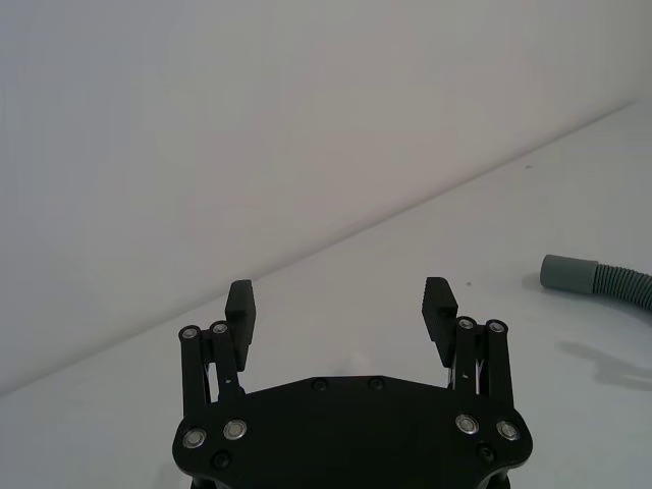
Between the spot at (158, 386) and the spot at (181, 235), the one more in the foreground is the spot at (158, 386).
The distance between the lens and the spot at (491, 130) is 57.6 cm.
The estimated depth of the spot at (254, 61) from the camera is 33.6 cm.
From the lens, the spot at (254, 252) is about 41.2 cm away.
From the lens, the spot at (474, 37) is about 48.2 cm away.
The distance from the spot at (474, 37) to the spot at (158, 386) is 50.5 cm.
